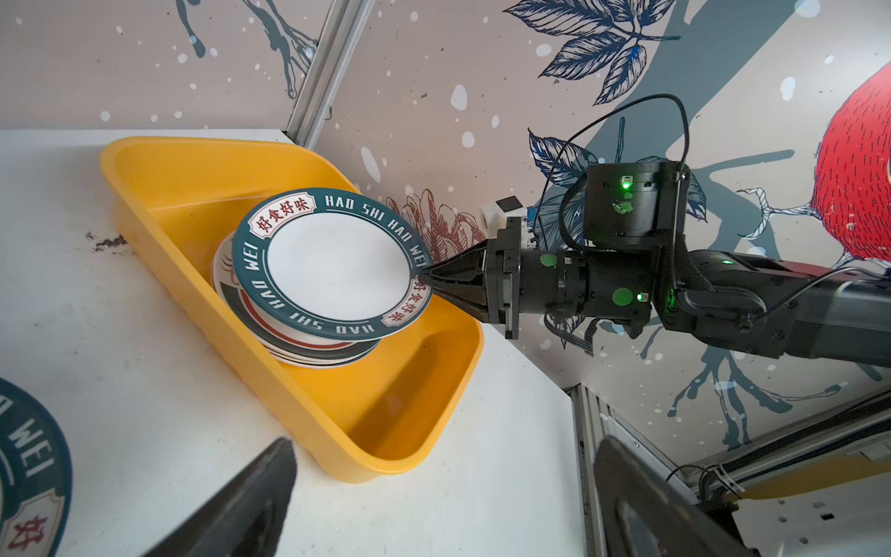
If this picture were projected onto a screen, which side would the bin at (193, 158) be on for the audience in front: right or left?
(a) left (b) right

a

If you guide a person facing the camera toward the bin at (193, 158) by clock directions, with 12 straight ahead, is it closer to 3 o'clock or 9 o'clock?
(a) 3 o'clock (b) 9 o'clock

a

